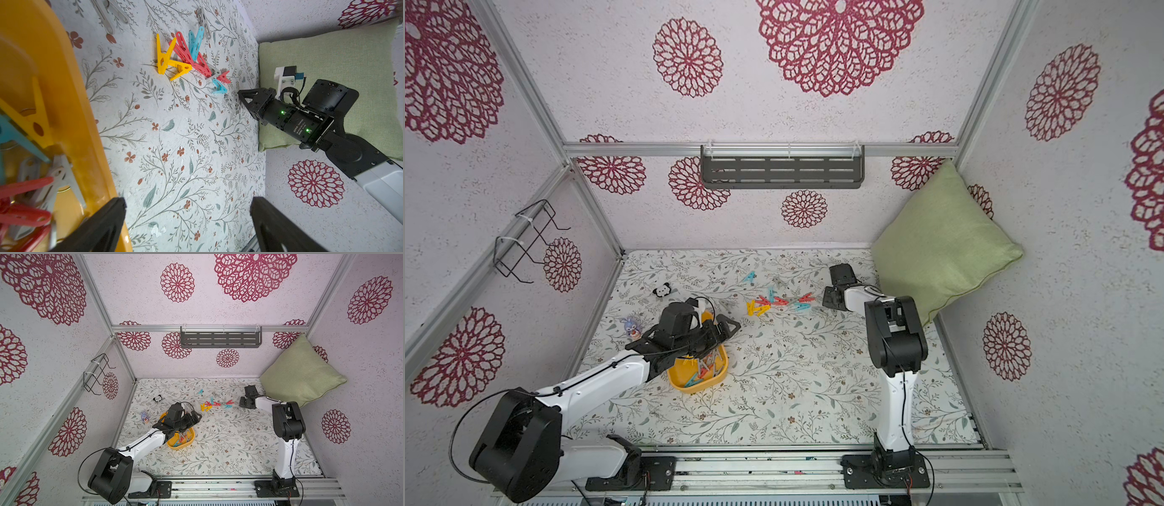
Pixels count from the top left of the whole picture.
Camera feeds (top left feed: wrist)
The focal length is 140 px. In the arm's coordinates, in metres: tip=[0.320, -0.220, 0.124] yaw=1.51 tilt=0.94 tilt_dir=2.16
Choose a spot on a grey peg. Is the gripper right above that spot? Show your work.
Grey peg: at (232, 102)
Going straight down, the gripper lands at: (119, 171)
Error right in the image ≈ 0.308 m
Error up in the image ≈ 0.124 m
Image right, in the arm's axes = (cos(yaw), sin(yaw)) = (cos(1.51), sin(1.51)) = (0.061, 0.998)
Image up, in the arm's axes = (-sin(yaw), cos(yaw)) = (-0.998, 0.061)
Move = error right × image right + error up × image up = 0.308 × (0.061, 0.998) + 0.124 × (-0.998, 0.061) = (-0.105, 0.315) m
Target = tip + move = (0.320, -0.220) + (-0.105, 0.315) = (0.215, 0.095) m
Length of the move = √((-0.105)² + 0.315²) = 0.332 m
Lined up (within 0.02 m)? 0.332 ≥ 0.02, so no
